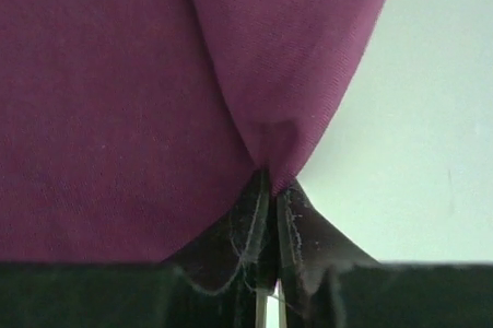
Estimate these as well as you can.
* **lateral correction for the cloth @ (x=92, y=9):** left
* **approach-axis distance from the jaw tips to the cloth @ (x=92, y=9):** 61 mm
